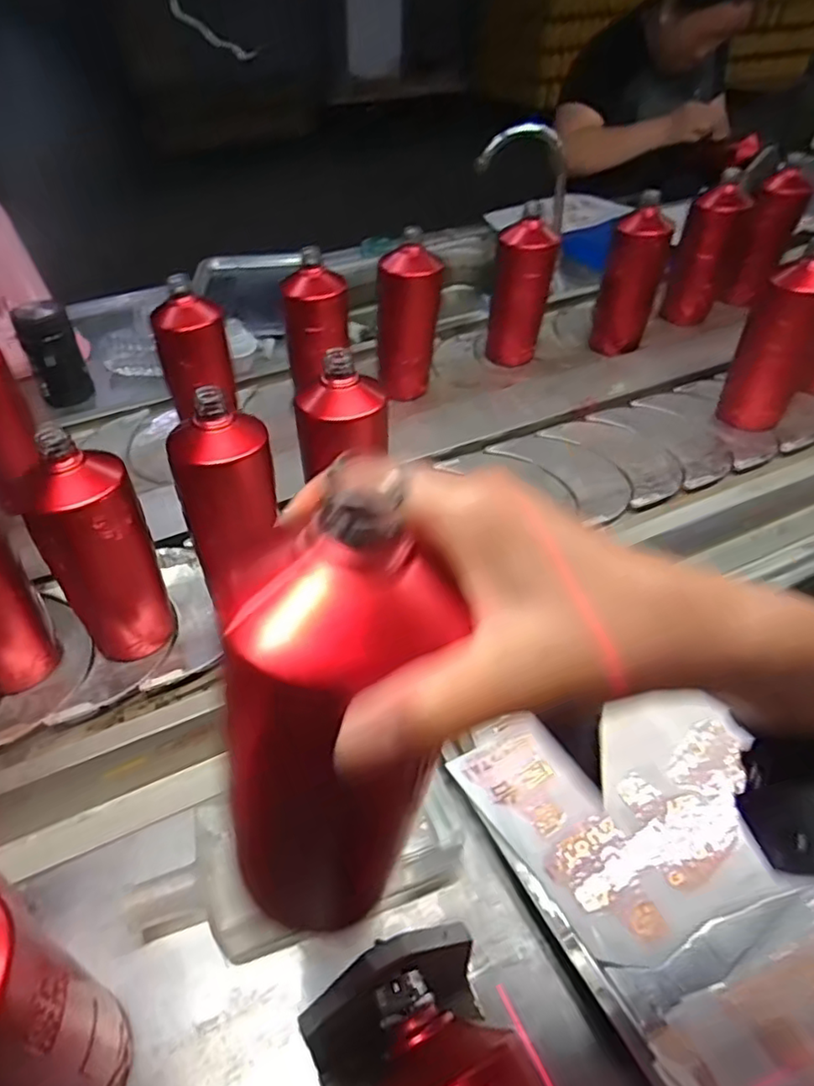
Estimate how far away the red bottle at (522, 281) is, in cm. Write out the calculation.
Opposite edges: (531, 214), (515, 367)
Real size ≈ 21.1 cm
Apparent size = √((531 - 515)² + (367 - 214)²) = 154 px
Focal length ≈ 610 px
Depth = focal length × real size / apparent size = 610 × 21.1 / 154 = 83.6 cm
